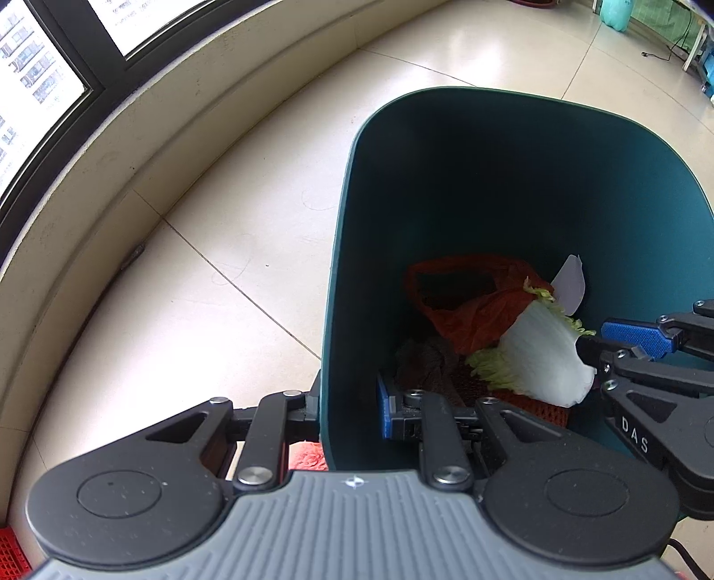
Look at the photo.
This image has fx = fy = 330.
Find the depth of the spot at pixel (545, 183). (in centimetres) The spot at pixel (545, 183) appears at a camera distance of 19.1 cm.
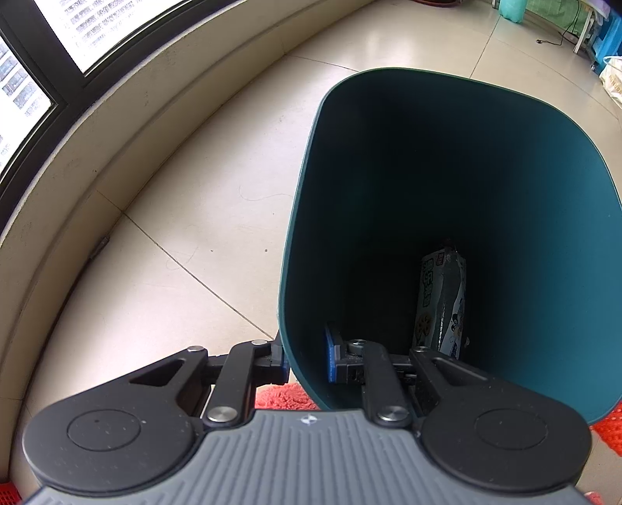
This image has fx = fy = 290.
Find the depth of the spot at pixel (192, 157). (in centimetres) The spot at pixel (192, 157) appears at a camera distance of 54.2 cm.
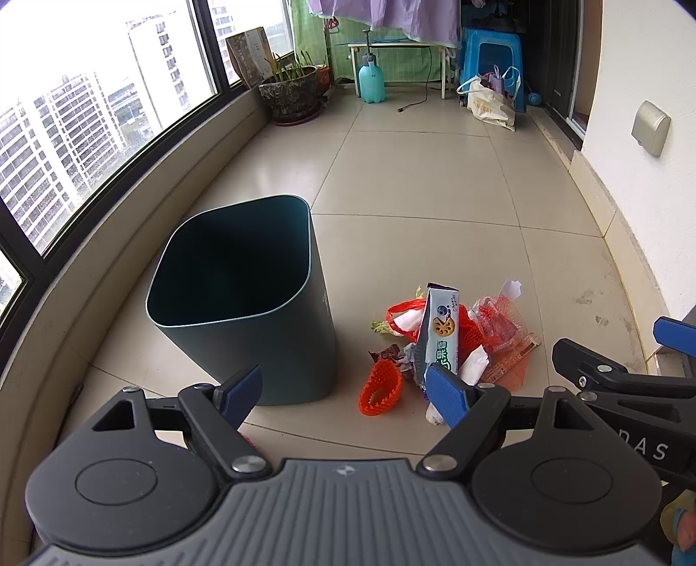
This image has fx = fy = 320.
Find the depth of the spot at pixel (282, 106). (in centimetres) The spot at pixel (282, 106) appears at a camera distance of 130.1 cm.
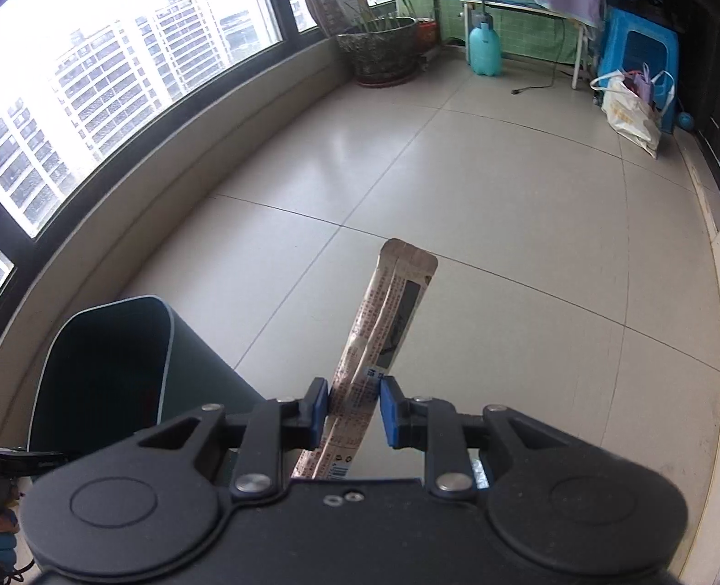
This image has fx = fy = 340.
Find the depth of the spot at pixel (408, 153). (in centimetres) The spot at pixel (408, 153) appears at a camera distance of 81.8 cm.
